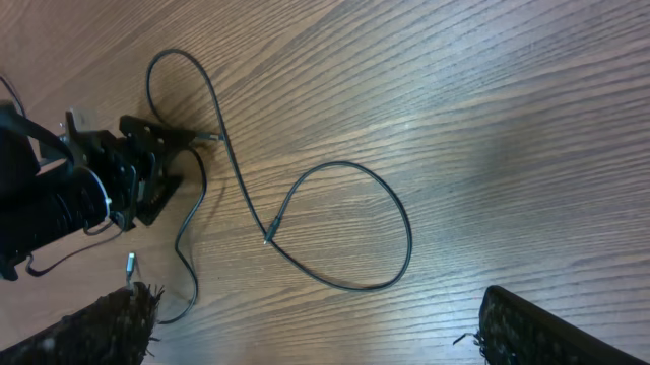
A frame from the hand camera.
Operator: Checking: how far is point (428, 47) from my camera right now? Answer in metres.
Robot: Depth: 0.290 m.
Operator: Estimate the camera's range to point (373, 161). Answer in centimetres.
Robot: I'd say 33.6 cm.
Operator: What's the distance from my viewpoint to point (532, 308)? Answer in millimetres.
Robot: That's 76 mm.
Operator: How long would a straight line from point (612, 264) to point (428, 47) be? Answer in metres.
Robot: Roughly 0.241 m.
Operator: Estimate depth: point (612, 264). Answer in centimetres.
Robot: It's about 27.4 cm away.
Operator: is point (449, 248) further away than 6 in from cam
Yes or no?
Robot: yes
